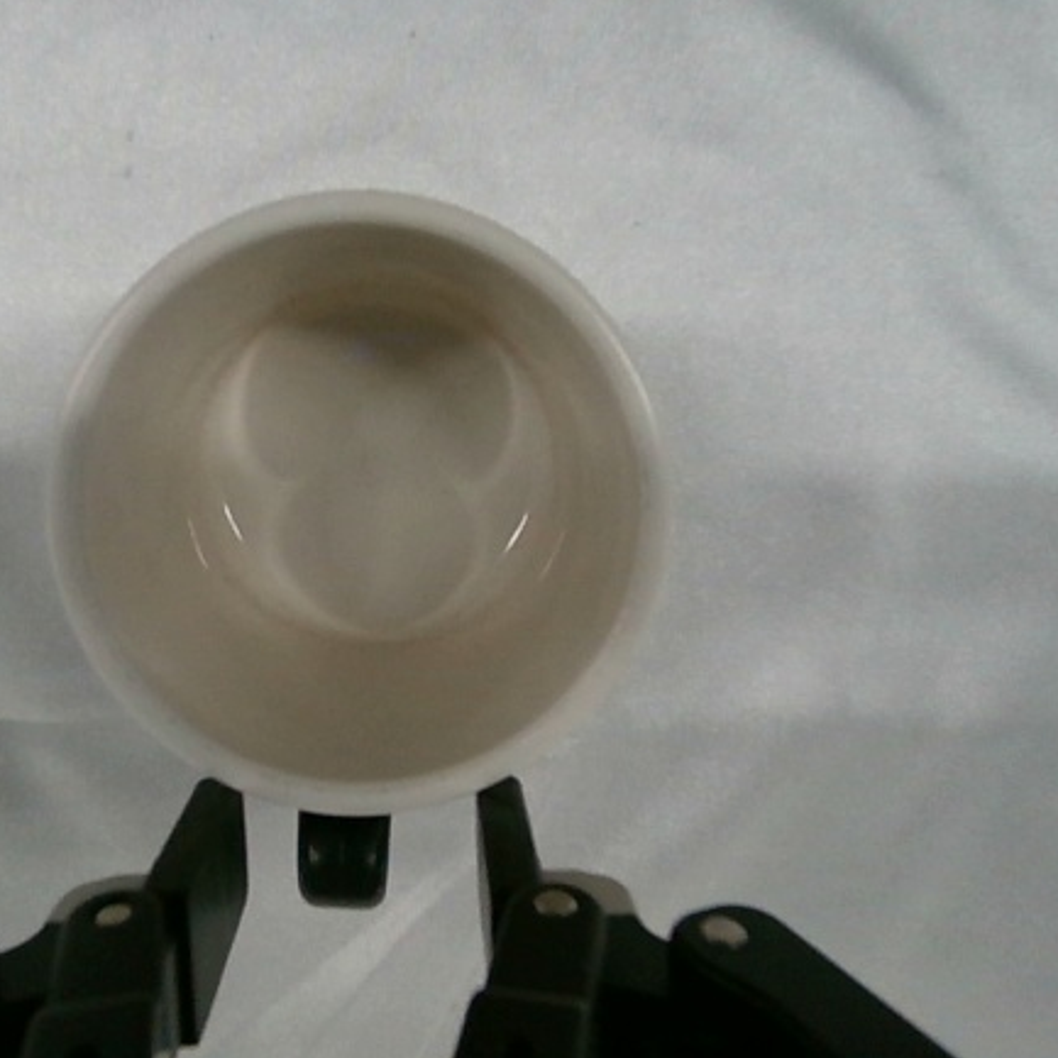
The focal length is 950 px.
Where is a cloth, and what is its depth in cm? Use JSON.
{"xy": [858, 145], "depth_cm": 22.2}
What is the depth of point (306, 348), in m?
0.21
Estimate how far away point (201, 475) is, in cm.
21.7
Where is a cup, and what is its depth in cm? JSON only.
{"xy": [357, 492], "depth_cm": 22.2}
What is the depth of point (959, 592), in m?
0.23
